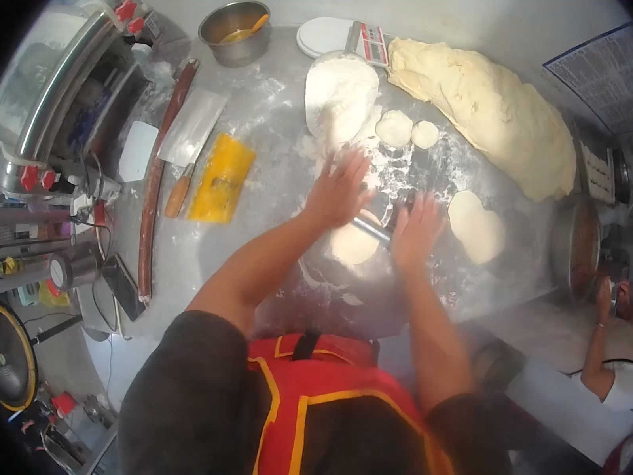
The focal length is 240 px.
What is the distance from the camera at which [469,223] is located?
1.655ft

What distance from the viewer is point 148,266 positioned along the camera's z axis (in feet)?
1.410

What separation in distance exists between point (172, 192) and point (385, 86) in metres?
0.524

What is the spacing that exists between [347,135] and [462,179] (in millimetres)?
303

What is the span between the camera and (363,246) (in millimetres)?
479

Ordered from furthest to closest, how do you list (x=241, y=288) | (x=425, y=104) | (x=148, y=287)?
(x=425, y=104) → (x=148, y=287) → (x=241, y=288)

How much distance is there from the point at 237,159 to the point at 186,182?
0.371ft

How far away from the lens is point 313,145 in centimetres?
46.2

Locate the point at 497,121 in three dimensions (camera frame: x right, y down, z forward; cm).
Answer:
(43.0, -28.7, 41.7)

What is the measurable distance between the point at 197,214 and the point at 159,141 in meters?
0.190

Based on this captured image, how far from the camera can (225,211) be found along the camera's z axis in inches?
17.49

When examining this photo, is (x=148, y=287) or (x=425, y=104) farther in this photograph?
(x=425, y=104)

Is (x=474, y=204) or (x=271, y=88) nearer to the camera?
(x=271, y=88)

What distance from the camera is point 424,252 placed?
0.441 meters

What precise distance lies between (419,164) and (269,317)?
0.465 metres

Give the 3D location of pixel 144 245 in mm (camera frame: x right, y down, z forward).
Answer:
(-362, 15, 416)

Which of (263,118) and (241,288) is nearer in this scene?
(241,288)

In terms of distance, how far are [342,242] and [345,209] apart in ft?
0.246

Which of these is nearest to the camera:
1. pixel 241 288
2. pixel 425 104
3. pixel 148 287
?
pixel 241 288

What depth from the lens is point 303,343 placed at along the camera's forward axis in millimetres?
403

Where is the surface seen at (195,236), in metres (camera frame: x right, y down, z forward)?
(-0.243, -0.003, 0.445)

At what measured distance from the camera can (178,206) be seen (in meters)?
0.426

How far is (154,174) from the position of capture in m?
0.416
